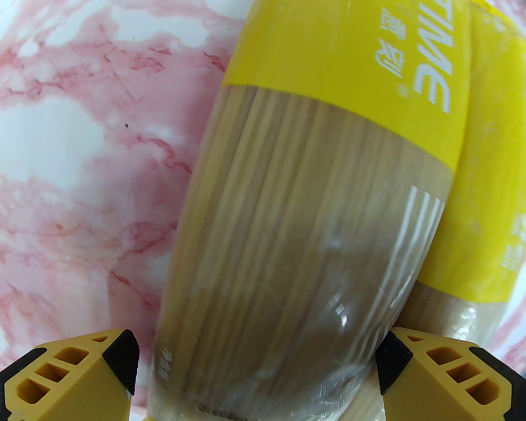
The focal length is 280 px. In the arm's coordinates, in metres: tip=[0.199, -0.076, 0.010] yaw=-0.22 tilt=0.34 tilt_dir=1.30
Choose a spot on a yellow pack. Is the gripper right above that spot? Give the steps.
Yellow pack: pixel (391, 62)
Going straight down, the gripper lands at: (240, 340)
Offset right in the picture ≈ 0.038 m
Offset up in the picture ≈ 0.090 m
Picture right, in the arm's axes = (cos(yaw), sin(yaw)) = (cos(-0.22), sin(-0.22)) = (0.976, -0.218)
Picture up, in the arm's axes = (-sin(yaw), cos(yaw)) = (0.218, 0.976)
Move = offset right * picture right + offset up * picture up = 0.038 * (0.976, -0.218) + 0.090 * (0.218, 0.976) = (0.057, 0.080) m
Goal = tip + move = (0.199, -0.076) + (0.057, 0.080) = (0.256, 0.004) m
Distance to move = sqrt(0.057^2 + 0.080^2) = 0.098 m
Lined up (within 0.02 m)? 0.098 >= 0.02, so no
